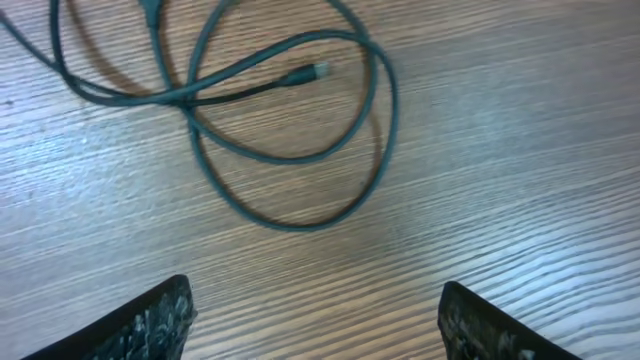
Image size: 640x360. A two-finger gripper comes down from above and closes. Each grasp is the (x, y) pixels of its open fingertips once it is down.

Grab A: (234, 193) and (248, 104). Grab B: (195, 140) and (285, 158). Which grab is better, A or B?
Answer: A

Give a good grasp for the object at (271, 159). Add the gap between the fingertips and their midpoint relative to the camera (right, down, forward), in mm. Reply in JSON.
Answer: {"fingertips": [[252, 177], [263, 133]], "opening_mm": 28, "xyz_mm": [-38, -15, 194]}

